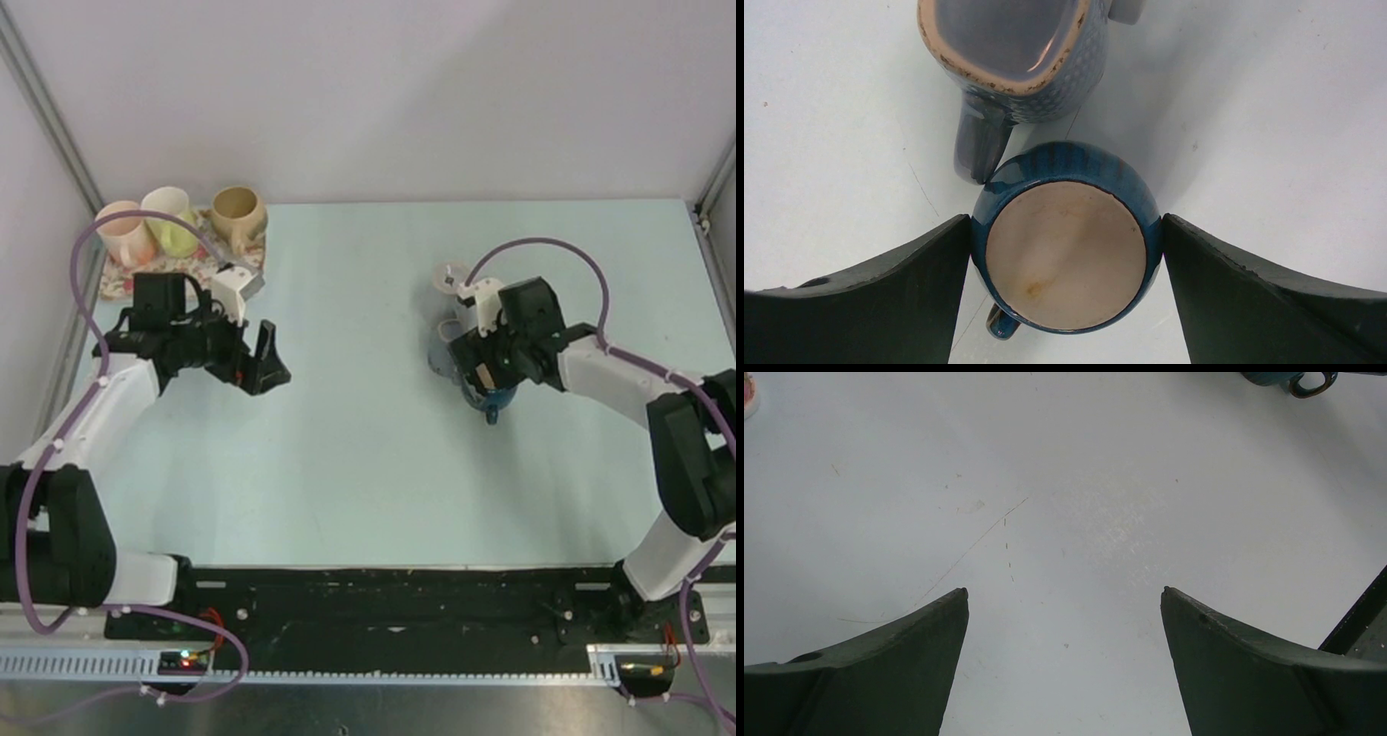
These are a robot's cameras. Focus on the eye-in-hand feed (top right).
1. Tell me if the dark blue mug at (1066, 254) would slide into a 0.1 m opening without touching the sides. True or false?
True.
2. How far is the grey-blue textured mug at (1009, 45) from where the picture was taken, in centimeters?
Approx. 8.5 cm.
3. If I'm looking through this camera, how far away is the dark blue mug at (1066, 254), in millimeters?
Approx. 125 mm.
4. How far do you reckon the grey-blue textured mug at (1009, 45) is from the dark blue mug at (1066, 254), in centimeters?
Approx. 7.6 cm.
